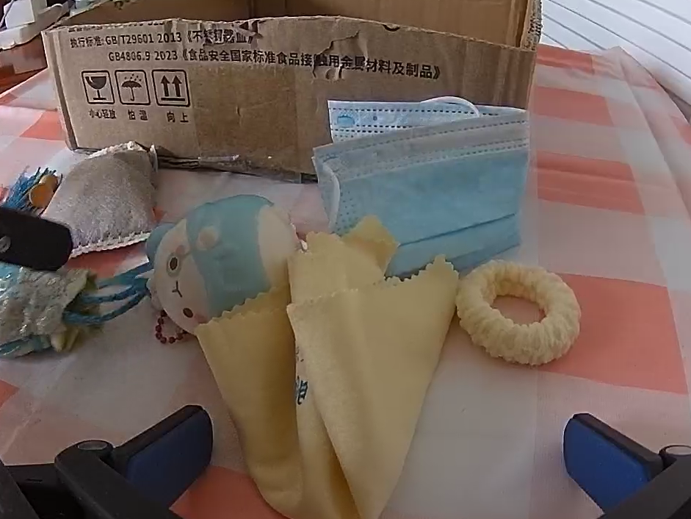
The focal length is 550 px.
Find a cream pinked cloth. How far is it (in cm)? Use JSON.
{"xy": [324, 366], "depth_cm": 13.1}
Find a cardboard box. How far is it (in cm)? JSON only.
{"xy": [226, 64], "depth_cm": 22.2}
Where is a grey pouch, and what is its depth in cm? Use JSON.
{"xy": [104, 196], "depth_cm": 21.2}
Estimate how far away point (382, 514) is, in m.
0.134
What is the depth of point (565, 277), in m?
0.210
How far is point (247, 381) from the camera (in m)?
0.146
